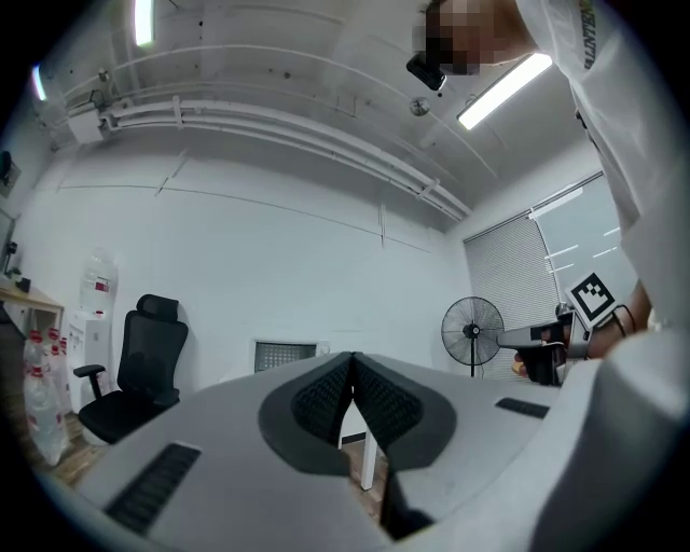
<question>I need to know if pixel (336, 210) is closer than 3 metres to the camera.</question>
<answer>yes</answer>
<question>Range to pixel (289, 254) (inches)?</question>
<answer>approximately 53.2 inches</answer>
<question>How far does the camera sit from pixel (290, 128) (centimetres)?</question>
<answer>approximately 117.6 centimetres</answer>
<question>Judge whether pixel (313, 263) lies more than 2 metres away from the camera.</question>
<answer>no</answer>
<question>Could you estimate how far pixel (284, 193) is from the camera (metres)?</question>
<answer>approximately 1.496 metres</answer>
